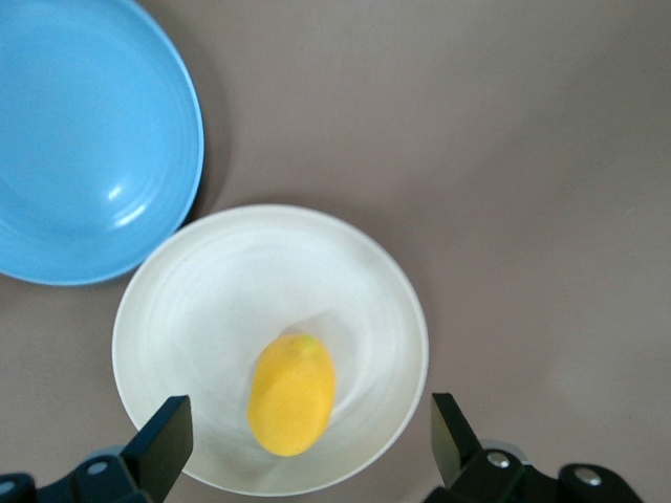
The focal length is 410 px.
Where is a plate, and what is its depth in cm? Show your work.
Position in the image: (255, 272)
Edge pixels: (160, 246), (382, 451)
Apparent span = sqrt((382 - 160)**2 + (451 - 246)**2) = 302 px
Physical span ~ 21.0 cm
Depth = focal length * physical span / apparent span = 410 * 21.0 / 302 = 28.5 cm
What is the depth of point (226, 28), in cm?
27.0
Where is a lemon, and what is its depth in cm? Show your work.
Position in the image: (291, 395)
Edge pixels: (279, 455), (305, 334)
Apparent span = sqrt((305 - 279)**2 + (455 - 334)**2) = 124 px
Physical span ~ 7.8 cm
Depth = focal length * physical span / apparent span = 410 * 7.8 / 124 = 25.8 cm
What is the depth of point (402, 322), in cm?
29.0
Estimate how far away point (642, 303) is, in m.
0.323
